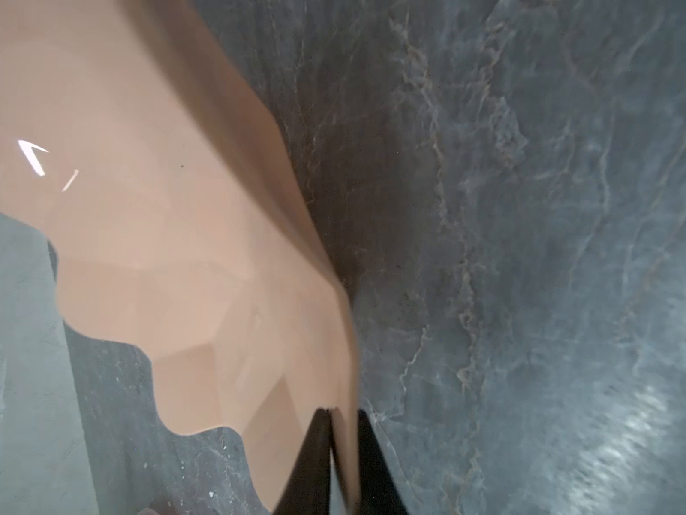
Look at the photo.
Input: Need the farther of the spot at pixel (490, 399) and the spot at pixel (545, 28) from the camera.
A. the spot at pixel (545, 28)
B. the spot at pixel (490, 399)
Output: B
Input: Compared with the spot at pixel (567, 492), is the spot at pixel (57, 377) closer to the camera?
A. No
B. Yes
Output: A
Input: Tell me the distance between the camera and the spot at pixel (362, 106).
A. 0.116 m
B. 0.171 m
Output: A
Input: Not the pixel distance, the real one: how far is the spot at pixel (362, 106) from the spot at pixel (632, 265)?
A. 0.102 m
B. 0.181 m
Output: A
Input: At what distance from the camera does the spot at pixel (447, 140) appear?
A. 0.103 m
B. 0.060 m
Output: A
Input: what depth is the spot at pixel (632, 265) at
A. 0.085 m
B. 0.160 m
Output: A
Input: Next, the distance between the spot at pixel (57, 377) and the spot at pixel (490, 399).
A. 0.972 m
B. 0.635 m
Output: B
